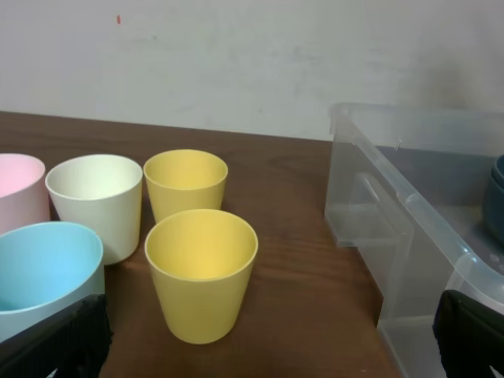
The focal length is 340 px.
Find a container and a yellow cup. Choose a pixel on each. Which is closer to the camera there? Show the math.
Container: at (414, 156), depth ≈ 40.8 cm
Yellow cup: at (202, 243), depth ≈ 27.3 cm
Depths: 27.3 < 40.8
Closer: yellow cup
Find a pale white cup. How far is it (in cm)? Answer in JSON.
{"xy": [93, 182], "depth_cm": 32.5}
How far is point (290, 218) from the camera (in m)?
0.41
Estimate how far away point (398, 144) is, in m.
0.40
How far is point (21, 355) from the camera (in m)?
0.06
